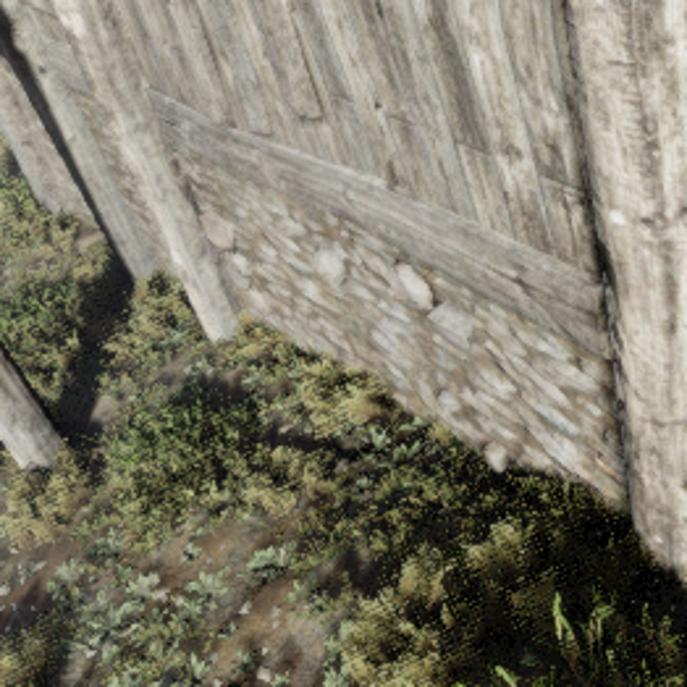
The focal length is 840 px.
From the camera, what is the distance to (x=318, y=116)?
14.3 feet

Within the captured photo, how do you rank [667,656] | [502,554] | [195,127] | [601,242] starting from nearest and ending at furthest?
[601,242] → [667,656] → [502,554] → [195,127]

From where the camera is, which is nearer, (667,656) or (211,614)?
(667,656)

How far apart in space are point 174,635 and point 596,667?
286 cm

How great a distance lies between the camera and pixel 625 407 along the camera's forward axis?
364cm

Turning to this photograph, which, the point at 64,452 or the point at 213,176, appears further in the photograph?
the point at 64,452

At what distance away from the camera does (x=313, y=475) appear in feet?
19.6

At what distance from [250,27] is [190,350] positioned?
14.0ft

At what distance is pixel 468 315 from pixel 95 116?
5.12m

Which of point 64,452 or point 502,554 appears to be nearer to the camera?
point 502,554

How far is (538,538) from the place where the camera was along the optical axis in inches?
187

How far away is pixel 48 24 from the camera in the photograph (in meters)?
7.58

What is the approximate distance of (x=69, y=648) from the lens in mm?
5865

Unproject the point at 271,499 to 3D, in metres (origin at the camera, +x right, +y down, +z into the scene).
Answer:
(-0.47, 1.03, 5.83)

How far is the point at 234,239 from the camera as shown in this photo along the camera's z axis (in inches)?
272

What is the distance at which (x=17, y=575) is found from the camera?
6.82 meters

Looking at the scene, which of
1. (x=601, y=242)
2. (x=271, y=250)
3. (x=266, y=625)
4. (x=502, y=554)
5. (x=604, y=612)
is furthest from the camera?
(x=271, y=250)

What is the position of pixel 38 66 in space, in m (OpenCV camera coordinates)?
(-2.88, -2.65, 7.94)

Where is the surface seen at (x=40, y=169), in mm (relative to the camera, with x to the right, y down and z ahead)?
(-3941, -2327, 11083)

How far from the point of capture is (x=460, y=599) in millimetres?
4553

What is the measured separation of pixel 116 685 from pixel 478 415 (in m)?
2.75

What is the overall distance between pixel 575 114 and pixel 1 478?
22.5ft

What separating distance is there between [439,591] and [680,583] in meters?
1.22
